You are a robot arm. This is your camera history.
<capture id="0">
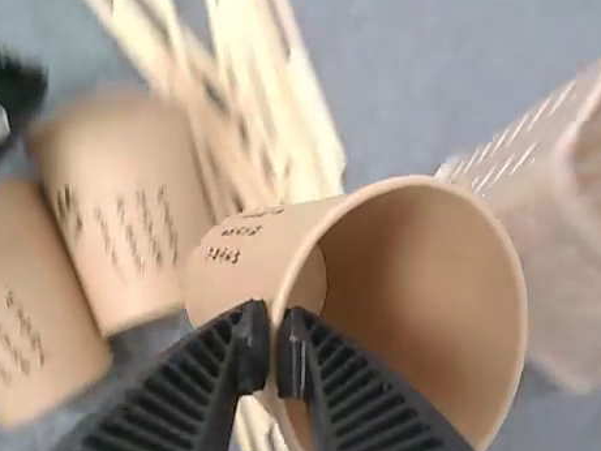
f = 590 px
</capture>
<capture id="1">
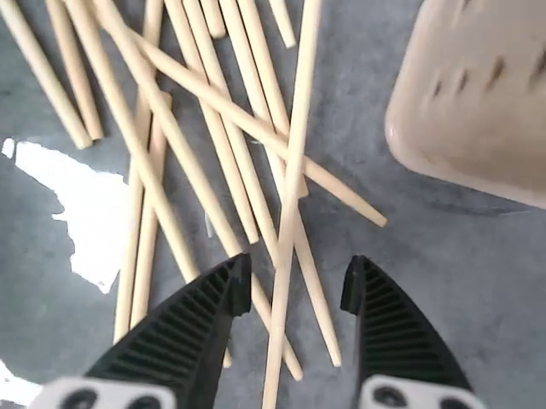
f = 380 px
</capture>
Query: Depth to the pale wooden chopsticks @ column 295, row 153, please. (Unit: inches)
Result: 5.8
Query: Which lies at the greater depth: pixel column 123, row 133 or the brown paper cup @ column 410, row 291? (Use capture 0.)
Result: pixel column 123, row 133
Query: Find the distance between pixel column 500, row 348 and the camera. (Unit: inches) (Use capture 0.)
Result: 6.5
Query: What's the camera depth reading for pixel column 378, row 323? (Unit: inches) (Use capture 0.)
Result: 8.2
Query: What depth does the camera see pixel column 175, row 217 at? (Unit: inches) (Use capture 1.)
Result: 6.1
